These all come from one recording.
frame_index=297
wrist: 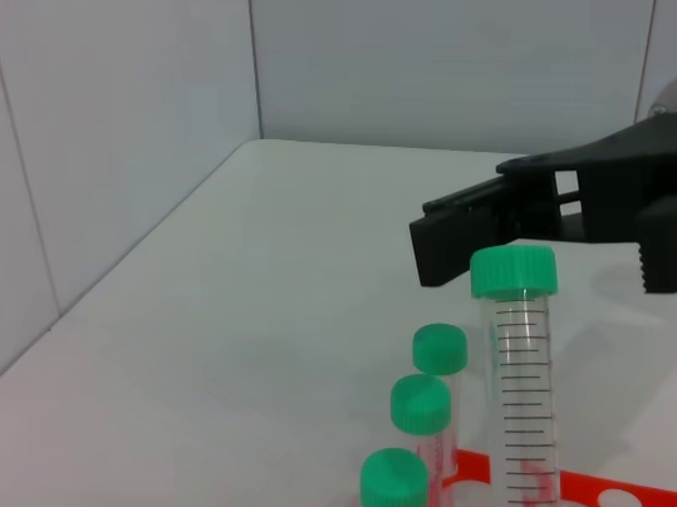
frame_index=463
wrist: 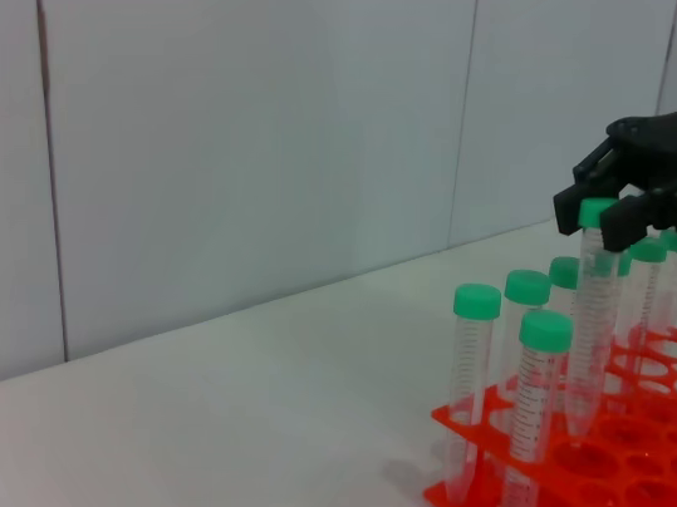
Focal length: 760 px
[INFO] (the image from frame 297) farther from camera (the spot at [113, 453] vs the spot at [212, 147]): The spot at [212, 147].
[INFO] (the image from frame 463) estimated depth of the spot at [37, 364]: 0.499m.
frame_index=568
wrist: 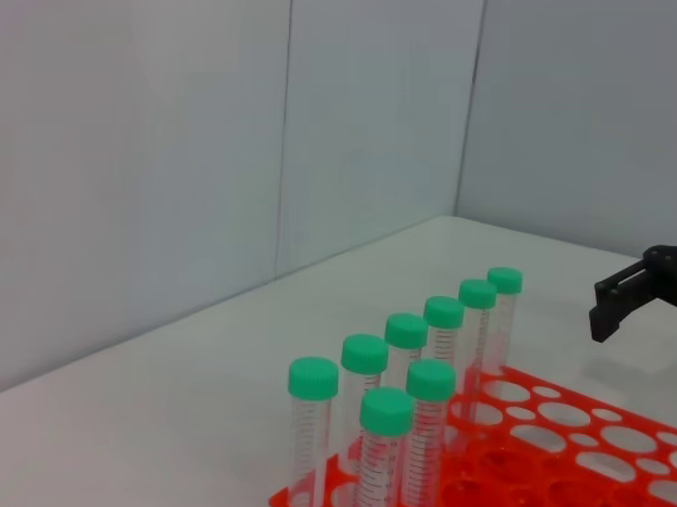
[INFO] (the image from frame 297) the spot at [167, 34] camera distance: 0.618m.
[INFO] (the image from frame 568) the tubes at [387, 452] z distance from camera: 0.293m.
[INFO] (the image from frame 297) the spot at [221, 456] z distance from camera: 0.403m.
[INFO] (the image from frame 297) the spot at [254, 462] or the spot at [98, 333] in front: The spot at [254, 462].
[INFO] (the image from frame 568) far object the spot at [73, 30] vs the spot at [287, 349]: The spot at [287, 349].
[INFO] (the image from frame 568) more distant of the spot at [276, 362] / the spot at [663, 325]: The spot at [663, 325].
